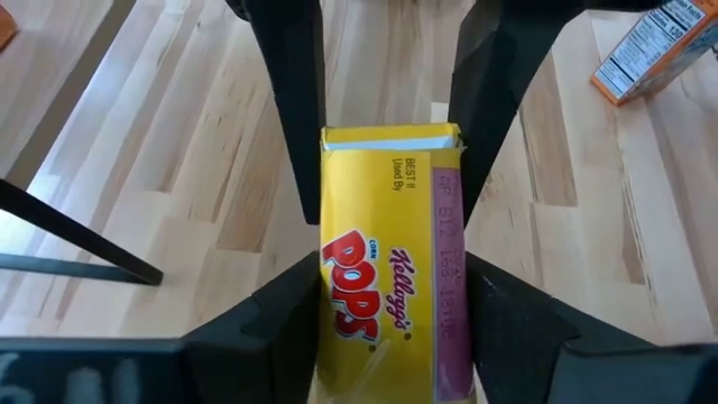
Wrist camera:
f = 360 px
Query: Lateral offset direction of the orange box at (671, 37) relative to the TCP: left or right?
A) right
B) left
Result: A
Query: How much approach distance remains between the fingertips and the orange box at (671, 37)?
A) 14.9 cm
B) 9.6 cm
C) 36.4 cm
D) 23.3 cm
Result: D
Query: What's the tool-frame vertical offset between the gripper's line and the yellow cereal box at (395, 349) in centimetres?
Result: down: 0.4 cm
